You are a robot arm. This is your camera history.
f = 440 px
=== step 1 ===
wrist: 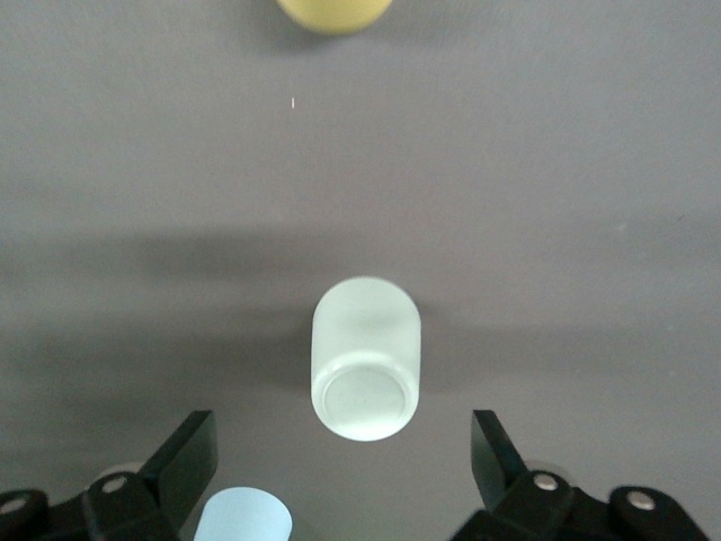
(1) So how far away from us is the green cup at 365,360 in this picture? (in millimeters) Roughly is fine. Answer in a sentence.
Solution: The distance between the camera and the green cup at 365,360 comes out to 215 mm.
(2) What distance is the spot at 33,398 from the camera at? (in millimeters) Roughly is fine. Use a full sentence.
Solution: The spot at 33,398 has a depth from the camera of 325 mm.
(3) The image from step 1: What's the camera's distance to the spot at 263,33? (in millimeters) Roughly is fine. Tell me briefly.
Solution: The spot at 263,33 sits 241 mm from the camera.
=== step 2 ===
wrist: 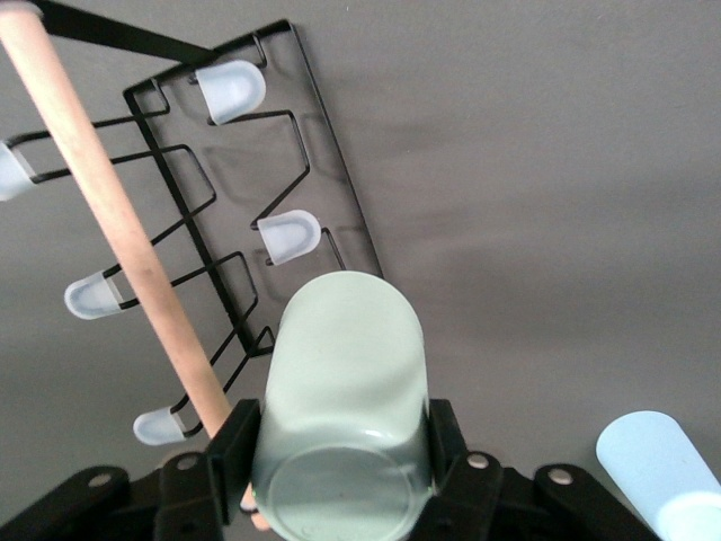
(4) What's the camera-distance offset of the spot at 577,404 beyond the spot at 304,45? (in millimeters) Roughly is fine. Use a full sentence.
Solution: The spot at 577,404 sits deeper in the scene than the spot at 304,45, by 90 mm.
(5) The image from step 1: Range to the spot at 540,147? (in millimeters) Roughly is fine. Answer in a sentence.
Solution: The distance between the camera and the spot at 540,147 comes out to 261 mm.
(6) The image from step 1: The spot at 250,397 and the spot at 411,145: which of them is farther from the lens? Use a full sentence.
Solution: Of the spot at 250,397 and the spot at 411,145, the more distant from the viewpoint is the spot at 250,397.
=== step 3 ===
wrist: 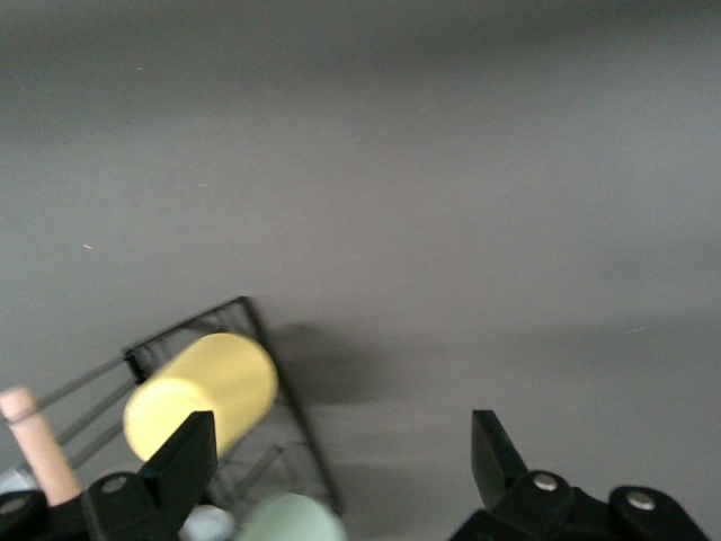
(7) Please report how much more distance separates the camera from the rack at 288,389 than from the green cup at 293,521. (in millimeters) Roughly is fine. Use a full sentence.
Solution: Depth-wise, the rack at 288,389 exceeds the green cup at 293,521 by 77 mm.
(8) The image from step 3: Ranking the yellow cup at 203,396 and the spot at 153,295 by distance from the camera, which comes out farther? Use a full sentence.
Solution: Depth comparison of the yellow cup at 203,396 and the spot at 153,295: the farther is the spot at 153,295.
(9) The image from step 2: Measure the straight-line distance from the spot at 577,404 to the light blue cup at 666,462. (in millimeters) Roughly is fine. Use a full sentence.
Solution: The light blue cup at 666,462 lies at a distance from the spot at 577,404 of about 73 mm.
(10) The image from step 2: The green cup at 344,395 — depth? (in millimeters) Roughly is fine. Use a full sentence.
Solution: In camera coordinates, the green cup at 344,395 has a depth of 131 mm.
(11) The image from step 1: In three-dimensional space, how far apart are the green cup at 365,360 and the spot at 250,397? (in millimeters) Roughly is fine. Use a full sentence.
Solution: Measured point to point, the green cup at 365,360 and the spot at 250,397 are 147 mm apart.
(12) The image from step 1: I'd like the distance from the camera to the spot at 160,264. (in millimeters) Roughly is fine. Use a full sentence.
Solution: The range from the camera to the spot at 160,264 is 288 mm.
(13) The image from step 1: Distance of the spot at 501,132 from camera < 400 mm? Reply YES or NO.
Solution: YES
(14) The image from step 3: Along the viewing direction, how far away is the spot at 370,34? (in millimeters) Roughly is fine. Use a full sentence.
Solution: Relative to the camera, the spot at 370,34 sits at a depth of 339 mm.
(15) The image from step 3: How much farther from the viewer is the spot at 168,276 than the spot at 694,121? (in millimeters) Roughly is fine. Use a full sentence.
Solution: The spot at 168,276 is farther from the camera than the spot at 694,121 by 68 mm.
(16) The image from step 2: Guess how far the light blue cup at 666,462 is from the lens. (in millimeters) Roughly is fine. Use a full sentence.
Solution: The picture puts the light blue cup at 666,462 at a depth of 336 mm.
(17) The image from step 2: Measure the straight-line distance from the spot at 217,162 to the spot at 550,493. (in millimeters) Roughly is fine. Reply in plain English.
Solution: Straight-line distance, the spot at 217,162 to the spot at 550,493: 301 mm.
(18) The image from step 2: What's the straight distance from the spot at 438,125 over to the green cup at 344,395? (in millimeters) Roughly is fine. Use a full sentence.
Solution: The segment joining the spot at 438,125 and the green cup at 344,395 has a length of 234 mm.
